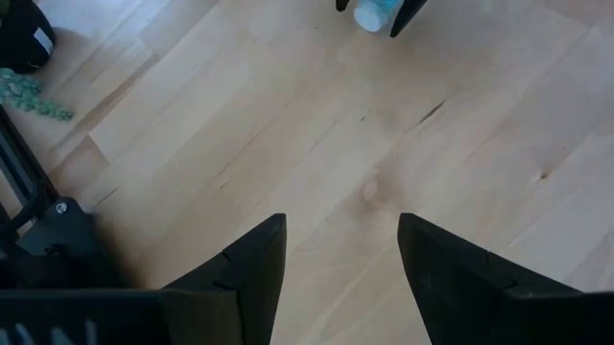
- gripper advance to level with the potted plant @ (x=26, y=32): 25.2 cm
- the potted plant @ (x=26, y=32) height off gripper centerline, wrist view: Up 8.6 cm
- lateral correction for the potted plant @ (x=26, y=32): Left
